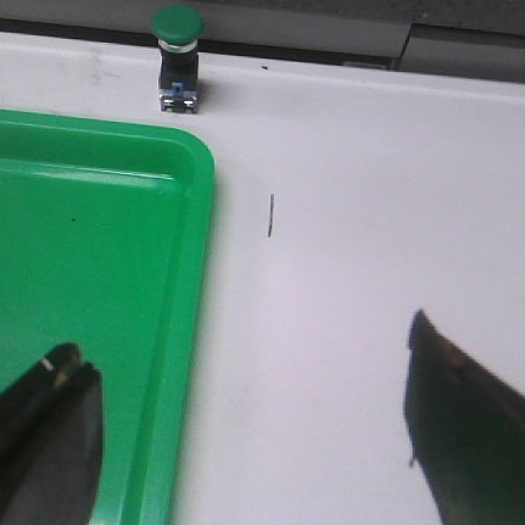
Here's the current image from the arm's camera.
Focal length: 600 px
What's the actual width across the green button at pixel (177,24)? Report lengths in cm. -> 3.6 centimeters
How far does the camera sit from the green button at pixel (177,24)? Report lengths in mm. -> It's roughly 434 millimeters from the lens.
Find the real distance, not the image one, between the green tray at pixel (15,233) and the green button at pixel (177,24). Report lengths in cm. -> About 18.6 centimeters, straight-line.
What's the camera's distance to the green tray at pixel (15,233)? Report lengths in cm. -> Around 40.7 centimeters.
